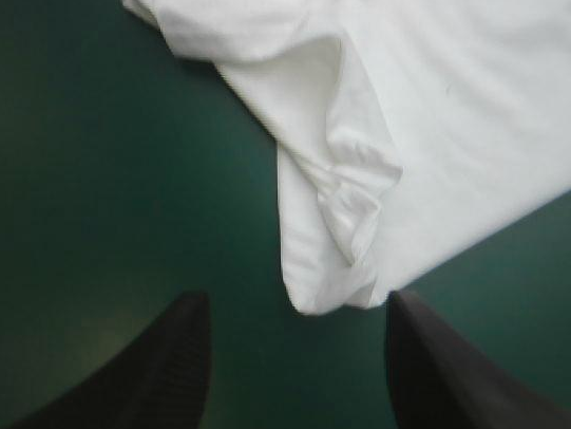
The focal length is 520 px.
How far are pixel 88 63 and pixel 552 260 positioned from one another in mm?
308

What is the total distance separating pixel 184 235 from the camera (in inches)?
12.51

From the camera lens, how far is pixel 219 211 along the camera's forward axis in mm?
318

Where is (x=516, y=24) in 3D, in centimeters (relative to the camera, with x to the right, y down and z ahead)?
(14.2, -11.6, 31.5)

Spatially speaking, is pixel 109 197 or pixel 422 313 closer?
pixel 422 313

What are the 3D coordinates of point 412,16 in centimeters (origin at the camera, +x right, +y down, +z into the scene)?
(7.8, -12.3, 31.8)

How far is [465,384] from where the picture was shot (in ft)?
0.262

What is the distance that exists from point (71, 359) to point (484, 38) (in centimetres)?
31.4

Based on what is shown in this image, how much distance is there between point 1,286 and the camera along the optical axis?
32.3 centimetres

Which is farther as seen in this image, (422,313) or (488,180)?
(488,180)

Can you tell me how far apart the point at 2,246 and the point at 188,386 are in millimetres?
272

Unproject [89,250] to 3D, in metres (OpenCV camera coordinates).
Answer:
(-0.118, 0.022, 0.321)

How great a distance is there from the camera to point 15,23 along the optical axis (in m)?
0.342

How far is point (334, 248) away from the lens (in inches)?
11.98

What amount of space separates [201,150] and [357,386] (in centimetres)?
16.7

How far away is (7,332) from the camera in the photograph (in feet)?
1.053

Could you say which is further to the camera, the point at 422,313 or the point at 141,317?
the point at 141,317

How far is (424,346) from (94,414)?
0.175ft

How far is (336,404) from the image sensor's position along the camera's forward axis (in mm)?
304

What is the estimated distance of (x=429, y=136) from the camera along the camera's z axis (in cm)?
31.0

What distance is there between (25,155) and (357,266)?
21.6 centimetres
